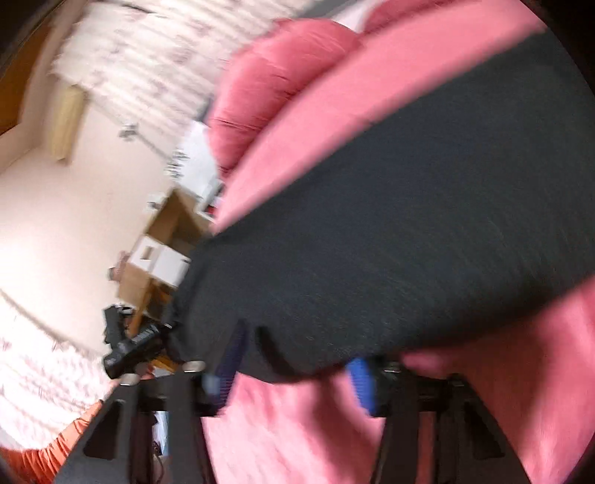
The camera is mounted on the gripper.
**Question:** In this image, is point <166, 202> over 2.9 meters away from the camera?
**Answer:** No

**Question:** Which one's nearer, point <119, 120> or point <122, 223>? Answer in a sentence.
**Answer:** From the camera's viewpoint, the closer of point <119, 120> and point <122, 223> is point <119, 120>.

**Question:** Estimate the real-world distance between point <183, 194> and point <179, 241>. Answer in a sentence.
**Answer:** The 3D distance between point <183, 194> and point <179, 241> comes to 0.51 meters.

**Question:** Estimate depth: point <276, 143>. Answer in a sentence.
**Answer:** The range from the camera to point <276, 143> is 0.60 meters.

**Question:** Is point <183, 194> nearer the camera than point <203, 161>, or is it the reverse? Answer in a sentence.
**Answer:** Comparing how far point <183, 194> and point <203, 161> are from the camera, the nearer is point <203, 161>.

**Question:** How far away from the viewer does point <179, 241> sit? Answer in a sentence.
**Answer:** Point <179, 241> sits 2.17 meters from the camera.

